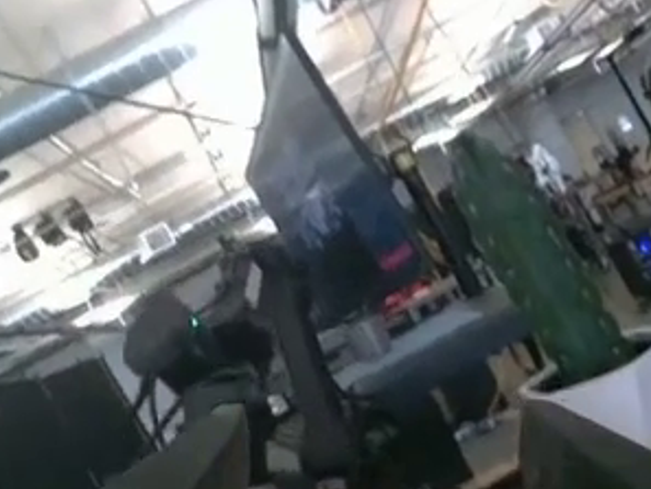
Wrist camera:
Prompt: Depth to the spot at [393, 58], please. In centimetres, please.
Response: Approx. 518.9 centimetres.

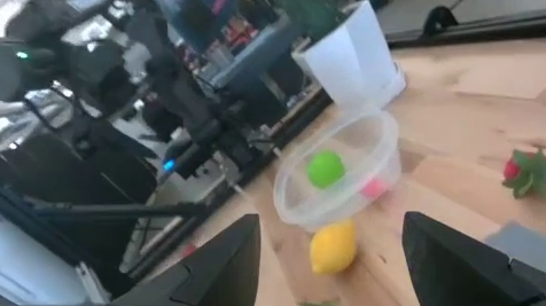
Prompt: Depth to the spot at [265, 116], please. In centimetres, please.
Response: Approx. 117.7 centimetres.

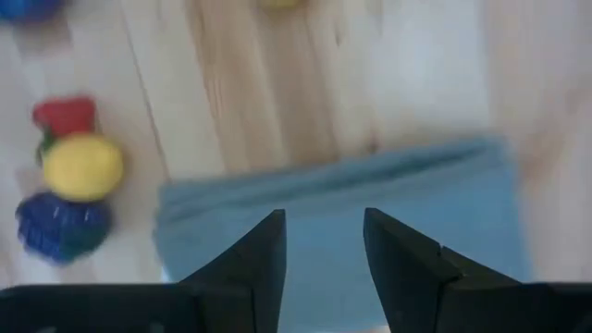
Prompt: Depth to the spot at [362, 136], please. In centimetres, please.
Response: Approx. 19.7 centimetres.

